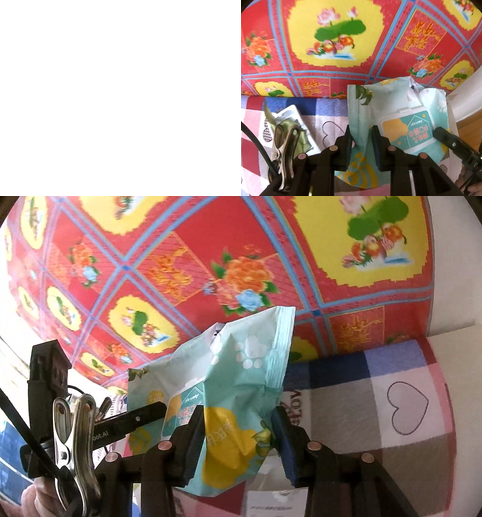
Nearer to camera: the surface at x=330, y=80, or the red floral cloth at x=335, y=36? Answer in JSON.
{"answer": "red floral cloth at x=335, y=36"}
Nearer to camera: the surface at x=291, y=93, or the surface at x=437, y=98? Answer in JSON.
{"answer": "surface at x=437, y=98"}
Nearer to camera: the surface at x=428, y=119, or the surface at x=389, y=166? Answer in JSON.
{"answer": "surface at x=389, y=166"}
